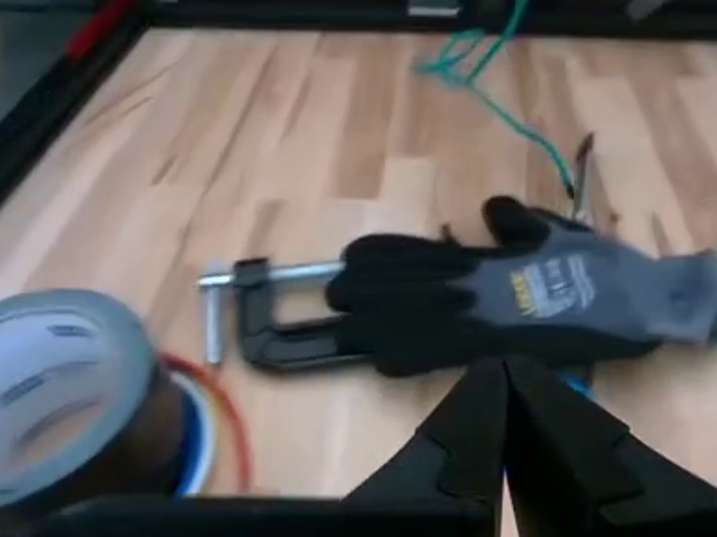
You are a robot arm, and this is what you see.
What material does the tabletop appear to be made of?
The tabletop appears to be made of wood.
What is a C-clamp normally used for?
A C-clamp is normally used to hold workpieces firmly in place.
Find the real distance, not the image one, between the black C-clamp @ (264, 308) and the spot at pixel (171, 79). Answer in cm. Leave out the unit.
32.6
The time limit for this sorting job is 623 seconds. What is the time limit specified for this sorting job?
The specified time limit is 623 seconds.
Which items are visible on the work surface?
A glove, a C-clamp, rolls of tape and a green cord
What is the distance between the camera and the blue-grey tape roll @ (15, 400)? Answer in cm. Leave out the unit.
29.3
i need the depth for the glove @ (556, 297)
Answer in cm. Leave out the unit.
30.9
